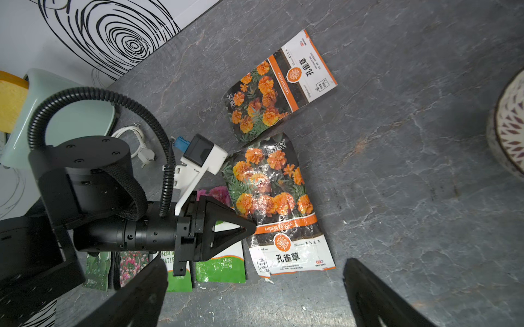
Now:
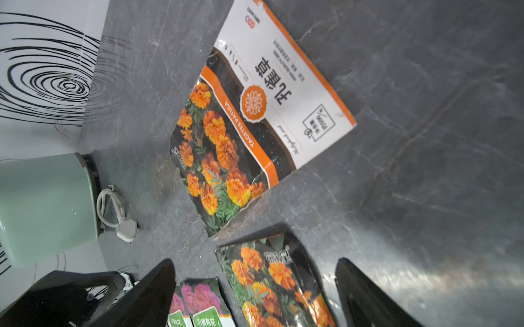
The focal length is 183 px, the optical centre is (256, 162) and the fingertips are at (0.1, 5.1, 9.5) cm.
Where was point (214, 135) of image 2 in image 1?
[264, 89]
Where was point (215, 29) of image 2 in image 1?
[281, 42]
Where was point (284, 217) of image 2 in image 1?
[294, 130]
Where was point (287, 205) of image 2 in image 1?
[298, 124]
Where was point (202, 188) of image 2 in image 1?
[243, 118]
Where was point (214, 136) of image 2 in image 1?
[264, 89]
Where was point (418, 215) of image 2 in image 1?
[353, 121]
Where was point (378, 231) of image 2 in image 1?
[337, 130]
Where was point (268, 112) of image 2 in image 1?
[300, 79]
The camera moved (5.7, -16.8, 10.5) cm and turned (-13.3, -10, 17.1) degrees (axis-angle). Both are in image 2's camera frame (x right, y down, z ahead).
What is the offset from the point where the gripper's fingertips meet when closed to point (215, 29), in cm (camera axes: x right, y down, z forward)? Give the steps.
Match in image 1: (281, 42)
Lens distortion: small, but non-square pixels can throw off triangulation
Depth by eye ≈ 14.9 cm
Right of the camera ≈ -3.3 cm
Down from the camera ≈ -10.1 cm
Offset = (right, down, depth) − fingertips = (-3.3, -10.1, 14.9) − (0.1, 5.1, 9.5) = (-3.4, -15.2, 5.4) cm
Between the fingers? no
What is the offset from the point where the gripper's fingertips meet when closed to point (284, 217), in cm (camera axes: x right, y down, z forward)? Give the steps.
Match in image 1: (294, 130)
Lens distortion: small
Corrected for the turn = (294, 130) rotated by (13.3, 10, -17.1) degrees = (313, 64)
Parallax in y = 64 − 217 = -153 px
Pixels from centre = 64 − 162 = -98 px
Depth = (focal length × move down − pixels from centre × move ahead) ÷ parallax = (183 × (-16.8) − (-98) × 10.5) ÷ (-153) = (-3074.4 − (-1029)) ÷ (-153) = -2045.4 ÷ (-153) = 13.4 cm
Right of the camera ≈ 2.0 cm
Down from the camera ≈ 3.7 cm
Offset = (right, down, depth) − fingertips = (2.0, 3.7, 13.4) − (0.1, 5.1, 9.5) = (1.9, -1.4, 3.9) cm
Between the fingers? no
